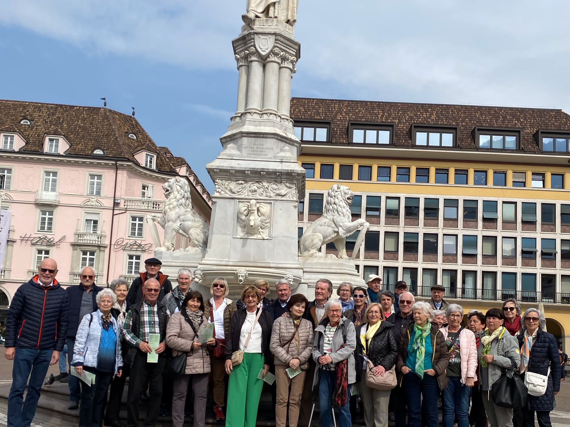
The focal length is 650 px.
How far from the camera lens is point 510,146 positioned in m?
46.3

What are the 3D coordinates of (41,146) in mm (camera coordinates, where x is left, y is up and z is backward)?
(17865, 4890, -47312)

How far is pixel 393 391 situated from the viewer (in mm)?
7973

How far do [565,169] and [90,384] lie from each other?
4479cm

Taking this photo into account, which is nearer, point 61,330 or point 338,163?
point 61,330

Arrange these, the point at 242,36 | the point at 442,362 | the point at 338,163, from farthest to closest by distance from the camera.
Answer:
the point at 338,163, the point at 242,36, the point at 442,362

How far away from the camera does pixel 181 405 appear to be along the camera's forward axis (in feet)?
25.4

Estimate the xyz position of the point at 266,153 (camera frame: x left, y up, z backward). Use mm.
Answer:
(389, 1271, -13602)

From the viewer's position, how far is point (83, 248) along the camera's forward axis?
149 feet

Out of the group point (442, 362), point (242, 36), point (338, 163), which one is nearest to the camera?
point (442, 362)

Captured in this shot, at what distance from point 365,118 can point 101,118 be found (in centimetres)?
2085

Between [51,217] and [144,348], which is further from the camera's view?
[51,217]

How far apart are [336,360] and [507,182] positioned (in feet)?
137

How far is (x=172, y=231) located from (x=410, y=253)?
33311mm

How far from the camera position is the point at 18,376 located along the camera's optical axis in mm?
7559

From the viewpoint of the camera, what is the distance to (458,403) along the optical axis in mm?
7980

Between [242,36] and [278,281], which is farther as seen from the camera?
[242,36]

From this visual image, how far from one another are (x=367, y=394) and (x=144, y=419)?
2833 millimetres

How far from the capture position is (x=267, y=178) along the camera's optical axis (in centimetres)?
1336

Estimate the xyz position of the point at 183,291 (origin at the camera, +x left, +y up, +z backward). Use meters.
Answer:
(1.40, -1.08, -8.96)

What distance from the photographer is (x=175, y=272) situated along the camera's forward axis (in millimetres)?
13234

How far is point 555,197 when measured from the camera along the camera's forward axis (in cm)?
4578

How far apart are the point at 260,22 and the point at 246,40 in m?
0.49
